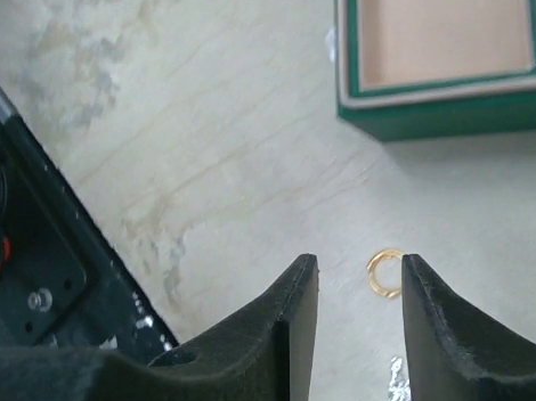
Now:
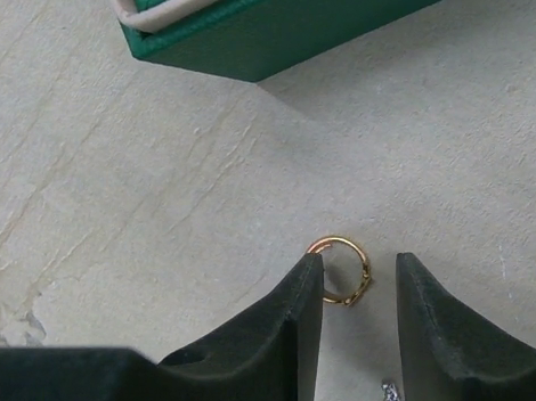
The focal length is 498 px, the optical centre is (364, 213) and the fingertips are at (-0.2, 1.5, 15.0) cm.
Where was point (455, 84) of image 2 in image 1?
[501, 183]
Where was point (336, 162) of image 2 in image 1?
[413, 207]
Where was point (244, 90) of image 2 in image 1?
[372, 145]
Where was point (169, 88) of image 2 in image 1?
[327, 128]
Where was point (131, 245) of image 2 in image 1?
[265, 215]
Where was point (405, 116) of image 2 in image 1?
[464, 193]
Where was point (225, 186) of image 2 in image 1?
[337, 199]
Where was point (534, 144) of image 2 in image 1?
out of view
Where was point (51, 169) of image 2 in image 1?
[234, 152]
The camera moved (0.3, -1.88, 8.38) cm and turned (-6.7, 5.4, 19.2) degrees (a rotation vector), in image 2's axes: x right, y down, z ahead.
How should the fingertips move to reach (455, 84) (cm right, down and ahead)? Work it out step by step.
In image 1: (501, 183)
Lens distortion: small
Corrected for the turn = (501, 183) rotated by (6.7, -5.4, -19.2) degrees = (428, 90)
Parallax in x = 428 - 455 = -27 px
Pixels from centre = 428 - 364 = 64 px
Depth = (focal length * move right - pixels from centre * move ahead) / parallax = (498 * 0.3 - 64 * 8.38) / (-27) = (149.4 - 536.32) / (-27) = -386.92 / (-27) = 14.3 cm
Right of the camera = (x - centre x) * depth / focal length = (455 - 364) * 14.3 / 498 = 2.6 cm
Down from the camera = (y - centre y) * depth / focal length = (84 - 213) * 14.3 / 498 = -3.7 cm
Offset = (right, down, depth) - fingertips = (2.6, -3.7, 14.3) - (-0.2, 1.5, 15.0) = (2.8, -5.2, -0.7) cm
If I closed now, would that point be between the fingertips? no
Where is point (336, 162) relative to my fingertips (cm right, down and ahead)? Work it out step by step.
In image 1: (413, 207)
Lens distortion: small
Corrected for the turn = (413, 207) rotated by (6.7, -5.4, -19.2) degrees = (353, 141)
Parallax in y = 141 - 162 = -21 px
Pixels from centre = 141 - 213 = -72 px
Depth = (focal length * move down - pixels from centre * move ahead) / parallax = (498 * (-1.88) - (-72) * 8.38) / (-21) = (-936.24 - (-603.36)) / (-21) = -332.88 / (-21) = 15.9 cm
Right of the camera = (x - centre x) * depth / focal length = (336 - 364) * 15.9 / 498 = -0.9 cm
Down from the camera = (y - centre y) * depth / focal length = (162 - 213) * 15.9 / 498 = -1.6 cm
Offset = (right, down, depth) - fingertips = (-0.9, -1.6, 15.9) - (-0.2, 1.5, 15.0) = (-0.7, -3.1, 0.9) cm
If I closed now, would that point be between the fingertips? no
